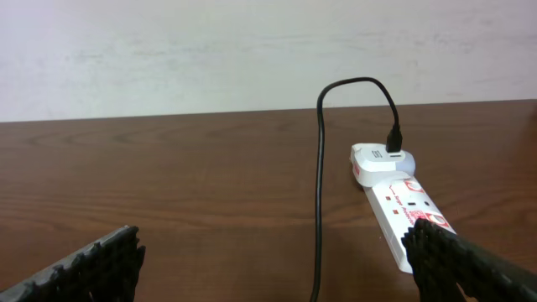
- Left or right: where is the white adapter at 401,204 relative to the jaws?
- Right
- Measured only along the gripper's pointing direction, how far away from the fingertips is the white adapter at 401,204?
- Approximately 18.0 cm
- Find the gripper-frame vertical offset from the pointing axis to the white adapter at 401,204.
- Down 11.0 cm
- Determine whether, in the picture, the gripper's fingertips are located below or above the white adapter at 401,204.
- Below
